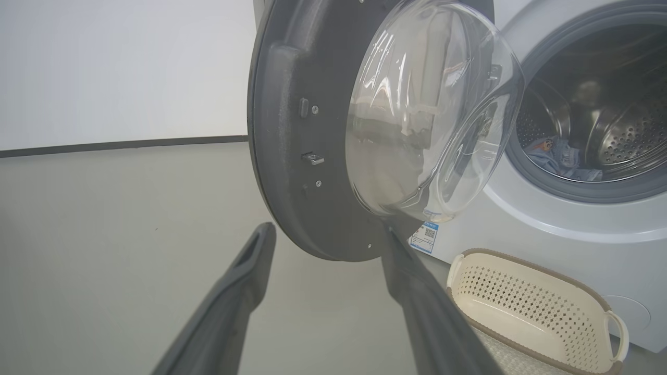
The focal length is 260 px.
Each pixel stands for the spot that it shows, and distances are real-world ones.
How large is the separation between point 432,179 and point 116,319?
74.3 cm

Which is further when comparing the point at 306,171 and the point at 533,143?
the point at 533,143

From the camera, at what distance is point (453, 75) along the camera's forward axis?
0.262 m

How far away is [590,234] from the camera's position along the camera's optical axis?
1.545 ft

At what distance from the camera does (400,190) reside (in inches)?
11.26

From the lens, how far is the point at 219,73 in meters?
1.387

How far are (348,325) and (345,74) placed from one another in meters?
0.534

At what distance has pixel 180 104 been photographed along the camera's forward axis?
56.52 inches

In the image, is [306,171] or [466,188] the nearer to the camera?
[306,171]

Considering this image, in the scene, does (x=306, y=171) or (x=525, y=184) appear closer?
(x=306, y=171)

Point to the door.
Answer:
[292,130]

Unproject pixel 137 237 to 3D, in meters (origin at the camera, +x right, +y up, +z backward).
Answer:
(-0.641, -0.181, -0.814)

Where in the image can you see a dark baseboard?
[120,144]

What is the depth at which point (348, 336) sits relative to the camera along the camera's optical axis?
1.766ft

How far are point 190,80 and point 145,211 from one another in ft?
2.671

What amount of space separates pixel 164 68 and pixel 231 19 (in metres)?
0.452

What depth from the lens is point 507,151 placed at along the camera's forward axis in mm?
509

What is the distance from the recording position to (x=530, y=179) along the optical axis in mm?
506

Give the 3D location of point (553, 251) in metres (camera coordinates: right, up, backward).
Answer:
(0.458, -0.145, -0.513)
